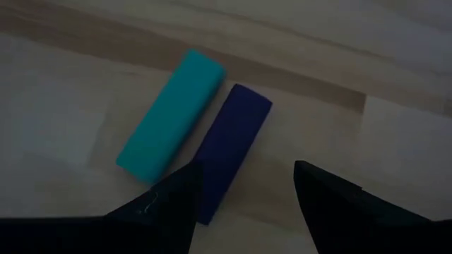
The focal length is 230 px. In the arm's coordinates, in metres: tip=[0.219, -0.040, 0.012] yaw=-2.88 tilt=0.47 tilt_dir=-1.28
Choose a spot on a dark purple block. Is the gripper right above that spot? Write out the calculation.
Dark purple block: at (229, 151)
Spot straight below the gripper: (246, 164)
Offset right in the picture ≈ -0.011 m
Offset up in the picture ≈ 0.007 m
Picture right, in the arm's axes = (cos(yaw), sin(yaw)) = (cos(-2.88), sin(-2.88)) = (-0.966, -0.259)
Picture up, in the arm's axes = (-sin(yaw), cos(yaw)) = (0.259, -0.966)
Move = offset right * picture right + offset up * picture up = -0.011 * (-0.966, -0.259) + 0.007 * (0.259, -0.966) = (0.012, -0.004) m
Goal = tip + move = (0.219, -0.040) + (0.012, -0.004) = (0.231, -0.044) m
Distance to move = sqrt(0.012^2 + (-0.004)^2) = 0.013 m
Lined up (within 0.02 m)? 0.013 < 0.02, so yes
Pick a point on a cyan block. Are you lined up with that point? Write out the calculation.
Cyan block: at (171, 116)
Spot straight below the gripper: (246, 164)
Offset right in the picture ≈ -0.041 m
Offset up in the picture ≈ 0.025 m
Picture right, in the arm's axes = (cos(yaw), sin(yaw)) = (cos(-2.88), sin(-2.88)) = (-0.966, -0.259)
Picture up, in the arm's axes = (-sin(yaw), cos(yaw)) = (0.259, -0.966)
Move = offset right * picture right + offset up * picture up = -0.041 * (-0.966, -0.259) + 0.025 * (0.259, -0.966) = (0.046, -0.014) m
Goal = tip + move = (0.219, -0.040) + (0.046, -0.014) = (0.265, -0.054) m
Distance to move = sqrt(0.046^2 + (-0.014)^2) = 0.048 m
Lined up (within 0.02 m)? 0.048 >= 0.02, so no
